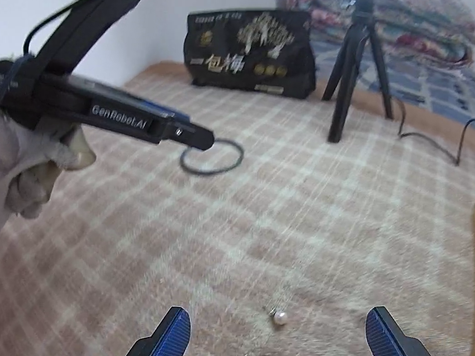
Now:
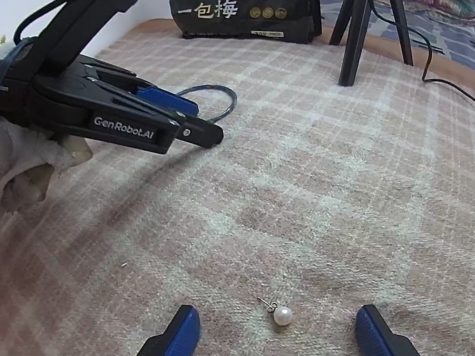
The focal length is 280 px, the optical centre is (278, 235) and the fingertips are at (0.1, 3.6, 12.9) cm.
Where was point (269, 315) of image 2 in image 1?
[271, 318]
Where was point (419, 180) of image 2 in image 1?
[385, 223]
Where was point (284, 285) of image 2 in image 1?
[281, 298]
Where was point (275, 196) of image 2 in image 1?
[275, 236]
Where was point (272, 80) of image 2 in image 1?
[272, 136]
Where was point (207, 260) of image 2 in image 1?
[227, 279]
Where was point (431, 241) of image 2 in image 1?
[390, 269]
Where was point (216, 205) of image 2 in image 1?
[231, 240]
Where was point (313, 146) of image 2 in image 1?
[304, 197]
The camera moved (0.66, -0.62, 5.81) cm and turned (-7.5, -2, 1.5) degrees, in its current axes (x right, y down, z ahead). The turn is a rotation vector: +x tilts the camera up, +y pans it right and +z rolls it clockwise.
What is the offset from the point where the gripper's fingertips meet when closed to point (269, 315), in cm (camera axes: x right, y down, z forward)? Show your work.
In image 1: (271, 318)
Lens distortion: small
Corrected for the turn = (271, 318) rotated by (7.5, 2, -1.5) degrees = (282, 279)
Disparity in y = 279 - 315 = -36 px
Pixels from centre = 279 - 235 = 44 px
Depth = (focal length × move down - pixels from centre × move ahead) / disparity = (280 × (-0.62) - 44 × 5.81) / (-36) = (-173.6 - 255.64) / (-36) = -429.24 / (-36) = 11.9 cm
Right of the camera = (x - centre x) × depth / focal length = (269 - 278) × 11.9 / 280 = -0.4 cm
Down from the camera = (y - centre y) × depth / focal length = (315 - 235) × 11.9 / 280 = 3.4 cm
Offset = (right, down, depth) - fingertips = (-0.4, 3.4, 11.9) - (0.1, 3.6, 12.9) = (-0.5, -0.2, -1.0) cm
Between the fingers? yes
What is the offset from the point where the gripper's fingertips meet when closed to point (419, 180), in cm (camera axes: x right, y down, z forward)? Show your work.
In image 1: (385, 223)
Lens distortion: too large to triangulate
Depth by eye ≈ 16.6 cm
Right of the camera ≈ 9.4 cm
Down from the camera ≈ -3.7 cm
Offset = (right, down, depth) - fingertips = (9.4, -3.7, 16.6) - (0.1, 3.6, 12.9) = (9.3, -7.3, 3.7) cm
Between the fingers? no
